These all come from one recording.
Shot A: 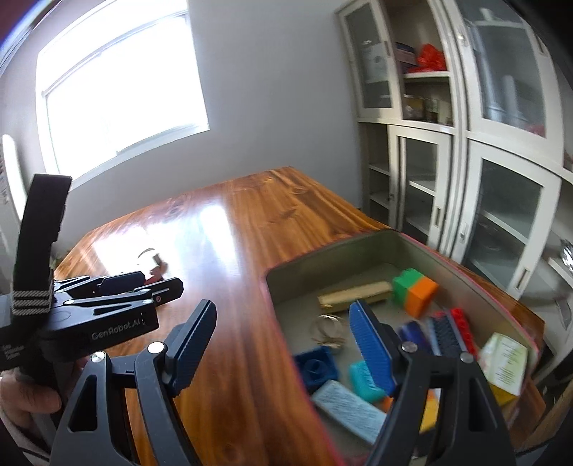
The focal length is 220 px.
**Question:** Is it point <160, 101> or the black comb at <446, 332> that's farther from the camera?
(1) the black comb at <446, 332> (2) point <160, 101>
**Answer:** (2)

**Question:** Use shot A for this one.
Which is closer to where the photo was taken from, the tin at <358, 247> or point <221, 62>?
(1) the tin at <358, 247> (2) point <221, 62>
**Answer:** (1)

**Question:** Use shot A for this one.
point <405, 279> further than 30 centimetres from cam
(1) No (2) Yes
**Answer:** (1)

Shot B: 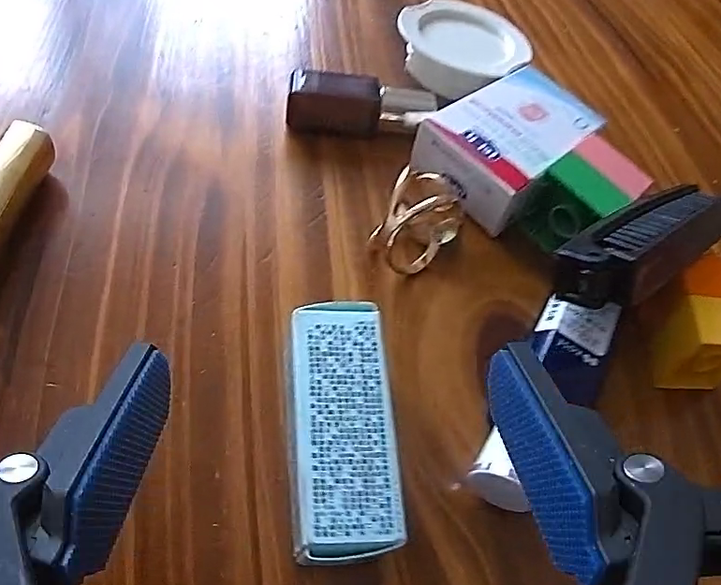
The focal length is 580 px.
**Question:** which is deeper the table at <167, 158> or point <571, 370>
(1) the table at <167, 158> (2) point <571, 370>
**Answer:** (1)

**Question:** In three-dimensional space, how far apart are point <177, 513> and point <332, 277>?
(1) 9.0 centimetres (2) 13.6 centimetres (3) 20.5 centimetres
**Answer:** (1)

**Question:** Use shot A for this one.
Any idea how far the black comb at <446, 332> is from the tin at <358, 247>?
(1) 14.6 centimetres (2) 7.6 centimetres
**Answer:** (1)

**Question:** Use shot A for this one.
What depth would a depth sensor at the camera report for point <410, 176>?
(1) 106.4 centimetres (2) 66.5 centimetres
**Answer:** (1)

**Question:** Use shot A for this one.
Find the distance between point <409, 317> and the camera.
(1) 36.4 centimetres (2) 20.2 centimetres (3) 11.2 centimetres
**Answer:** (2)

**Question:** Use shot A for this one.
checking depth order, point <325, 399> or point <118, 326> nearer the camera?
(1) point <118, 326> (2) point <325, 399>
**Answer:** (1)

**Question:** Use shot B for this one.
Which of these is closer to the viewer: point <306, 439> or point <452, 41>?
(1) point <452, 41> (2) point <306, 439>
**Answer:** (2)

